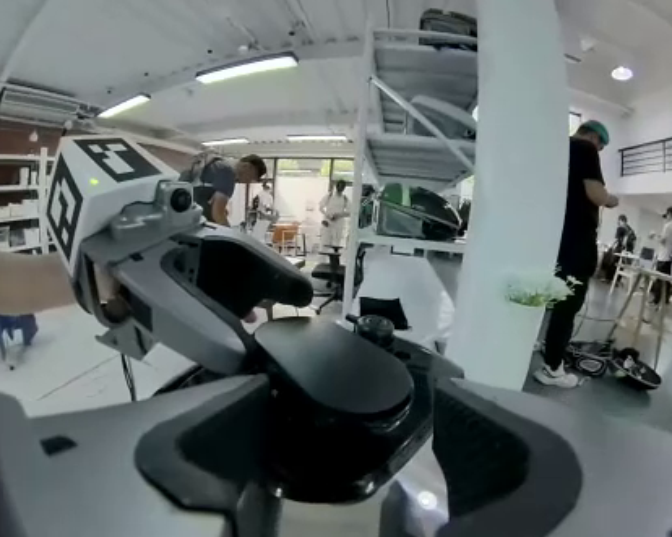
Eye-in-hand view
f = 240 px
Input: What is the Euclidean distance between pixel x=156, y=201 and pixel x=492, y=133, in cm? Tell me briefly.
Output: It's about 84.4 cm.
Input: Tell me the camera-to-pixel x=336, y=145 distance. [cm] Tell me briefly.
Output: About 490.7 cm from the camera.
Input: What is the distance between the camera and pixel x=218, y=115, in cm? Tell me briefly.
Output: It's roughly 407.8 cm from the lens.
